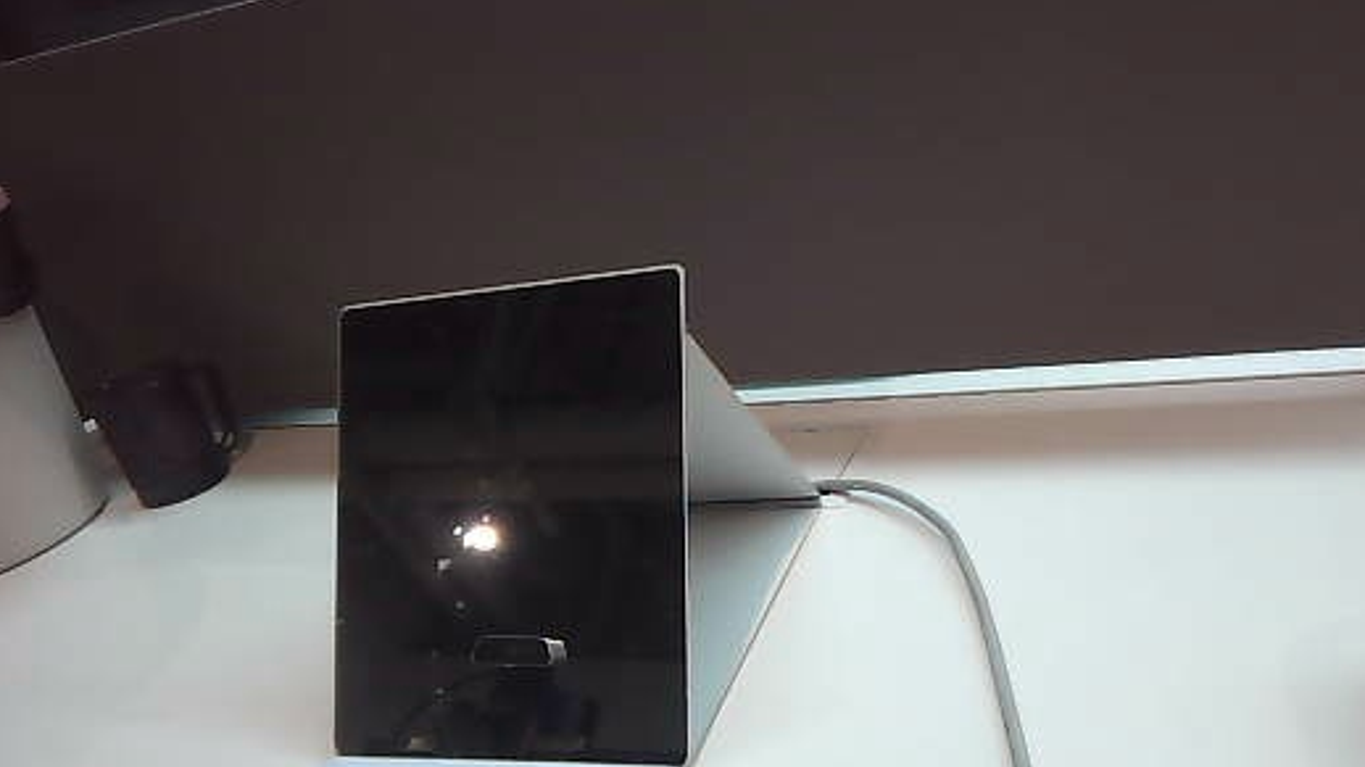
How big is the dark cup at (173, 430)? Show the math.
Actual span: about 10.5 cm
Endpoints: (142, 368), (202, 488)
Apparent span = sqrt((202 - 142)^2 + (488 - 368)^2) = 134 px
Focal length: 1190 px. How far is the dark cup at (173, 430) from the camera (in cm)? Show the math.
Distance from the camera = focal length * actual span / apparent span = 1190 * 10.5 / 134 = 93.2 cm
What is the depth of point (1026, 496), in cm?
68.7
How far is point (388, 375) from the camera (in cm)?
60.6
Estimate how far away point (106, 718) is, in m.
0.701
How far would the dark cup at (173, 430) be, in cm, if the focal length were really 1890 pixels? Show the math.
Distance from the camera = focal length * actual span / apparent span = 1890 * 10.5 / 134 = 148.1 cm
